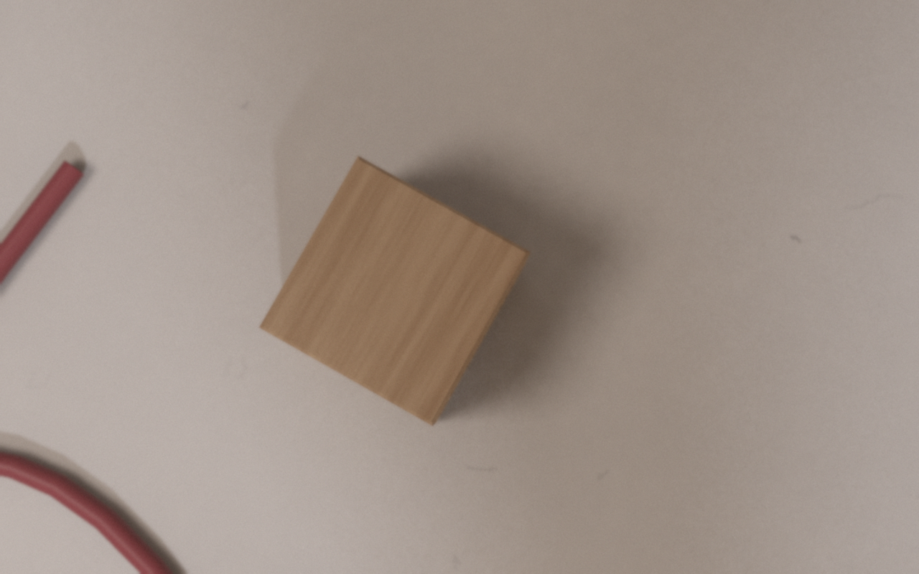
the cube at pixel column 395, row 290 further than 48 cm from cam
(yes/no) no
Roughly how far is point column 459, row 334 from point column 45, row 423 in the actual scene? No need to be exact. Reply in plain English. The 3D distance between point column 459, row 334 and point column 45, row 423 comes to 10 cm.
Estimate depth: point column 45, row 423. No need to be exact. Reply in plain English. The depth at point column 45, row 423 is 28 cm.
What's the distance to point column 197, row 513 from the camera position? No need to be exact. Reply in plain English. Relative to the camera, point column 197, row 513 sits at a depth of 28 cm.
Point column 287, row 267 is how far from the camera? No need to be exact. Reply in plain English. The distance from the camera to point column 287, row 267 is 28 cm.
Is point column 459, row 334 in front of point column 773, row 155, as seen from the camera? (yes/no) yes
